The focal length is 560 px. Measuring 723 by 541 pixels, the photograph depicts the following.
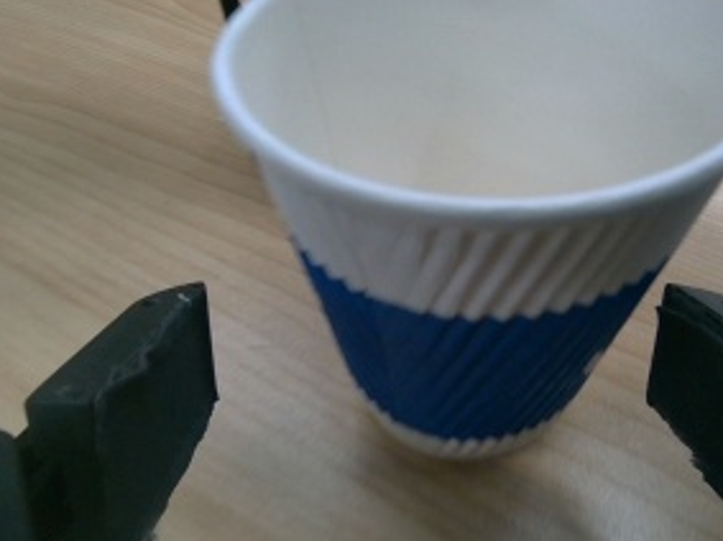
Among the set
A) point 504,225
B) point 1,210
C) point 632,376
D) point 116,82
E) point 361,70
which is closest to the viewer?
point 504,225

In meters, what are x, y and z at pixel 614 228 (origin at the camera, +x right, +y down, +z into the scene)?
(0.030, -0.005, 0.065)

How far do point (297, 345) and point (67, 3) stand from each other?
0.971 ft

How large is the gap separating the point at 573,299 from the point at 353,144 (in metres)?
0.061

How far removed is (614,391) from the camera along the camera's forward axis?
0.139 m

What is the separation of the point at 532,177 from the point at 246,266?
9.5cm

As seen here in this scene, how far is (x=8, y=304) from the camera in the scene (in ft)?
0.591

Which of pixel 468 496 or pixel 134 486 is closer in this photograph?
pixel 134 486

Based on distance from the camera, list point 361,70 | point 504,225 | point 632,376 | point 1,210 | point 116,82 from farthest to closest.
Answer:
1. point 116,82
2. point 1,210
3. point 632,376
4. point 361,70
5. point 504,225

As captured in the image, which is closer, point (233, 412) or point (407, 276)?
point (407, 276)

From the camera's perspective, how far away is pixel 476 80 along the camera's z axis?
0.404ft

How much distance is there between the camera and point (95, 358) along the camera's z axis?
0.071 meters

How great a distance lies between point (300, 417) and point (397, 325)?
0.069 meters

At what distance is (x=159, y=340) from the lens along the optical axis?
76mm

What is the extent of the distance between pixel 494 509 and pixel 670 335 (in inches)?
2.37

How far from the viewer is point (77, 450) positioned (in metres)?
0.063

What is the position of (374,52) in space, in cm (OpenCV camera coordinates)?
(0.3, -4.4, 11.4)

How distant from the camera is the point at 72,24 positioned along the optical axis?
0.315 m

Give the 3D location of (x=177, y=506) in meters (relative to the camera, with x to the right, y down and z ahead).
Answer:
(-0.043, 0.056, 0.132)

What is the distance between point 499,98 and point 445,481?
0.089 meters

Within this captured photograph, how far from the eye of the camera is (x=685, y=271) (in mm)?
162

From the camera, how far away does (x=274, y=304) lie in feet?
0.556

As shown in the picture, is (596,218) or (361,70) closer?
(596,218)
